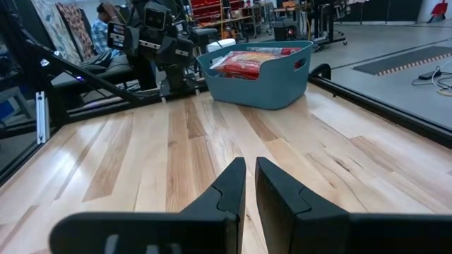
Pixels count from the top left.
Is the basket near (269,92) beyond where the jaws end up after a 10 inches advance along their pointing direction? yes
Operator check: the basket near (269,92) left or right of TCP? right
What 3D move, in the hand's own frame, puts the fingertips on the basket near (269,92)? 3.1 inches right, then 1.9 inches down, then 16.3 inches forward
